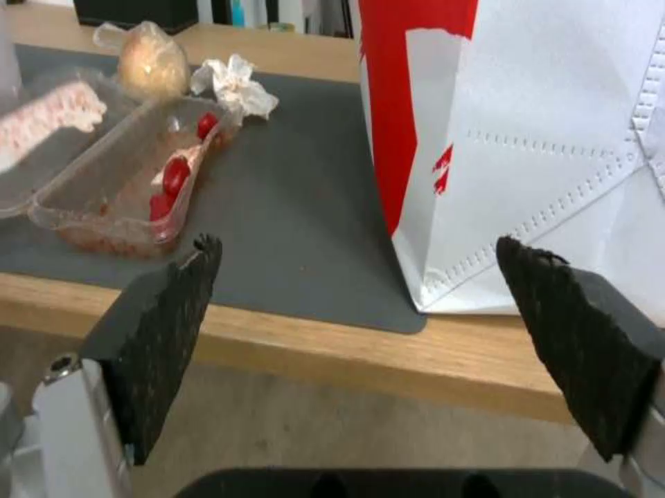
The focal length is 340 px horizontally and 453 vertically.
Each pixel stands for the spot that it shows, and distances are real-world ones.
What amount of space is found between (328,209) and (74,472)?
277 mm

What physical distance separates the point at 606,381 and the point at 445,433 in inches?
42.53

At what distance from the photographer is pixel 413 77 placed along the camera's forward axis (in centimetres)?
19.7

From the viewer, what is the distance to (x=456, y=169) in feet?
0.643

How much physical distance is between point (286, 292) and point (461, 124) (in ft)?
0.484

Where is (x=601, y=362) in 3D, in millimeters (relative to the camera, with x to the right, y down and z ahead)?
(65, 21, 81)

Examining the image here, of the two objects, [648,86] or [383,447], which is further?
[383,447]

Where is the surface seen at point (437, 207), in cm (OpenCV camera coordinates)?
(6.3, -1.8, 20.7)

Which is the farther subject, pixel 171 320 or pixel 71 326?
pixel 71 326

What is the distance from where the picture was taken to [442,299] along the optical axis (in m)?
0.232

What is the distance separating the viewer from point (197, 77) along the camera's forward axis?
1.491 ft

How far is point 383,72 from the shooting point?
0.218 metres

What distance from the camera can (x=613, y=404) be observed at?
78 mm

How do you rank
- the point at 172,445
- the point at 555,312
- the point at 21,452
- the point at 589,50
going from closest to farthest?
the point at 21,452
the point at 555,312
the point at 589,50
the point at 172,445

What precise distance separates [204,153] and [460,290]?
0.798ft

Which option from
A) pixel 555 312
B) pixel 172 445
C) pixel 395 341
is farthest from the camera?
pixel 172 445

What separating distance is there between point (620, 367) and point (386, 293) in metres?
0.181

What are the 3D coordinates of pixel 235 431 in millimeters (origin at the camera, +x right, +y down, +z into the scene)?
(-291, 410, 1001)

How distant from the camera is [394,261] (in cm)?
27.8

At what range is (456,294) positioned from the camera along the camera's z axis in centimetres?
23.1

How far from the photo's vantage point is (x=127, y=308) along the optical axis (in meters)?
0.089

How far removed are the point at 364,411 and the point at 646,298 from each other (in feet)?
3.054

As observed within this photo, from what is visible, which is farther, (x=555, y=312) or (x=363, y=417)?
(x=363, y=417)
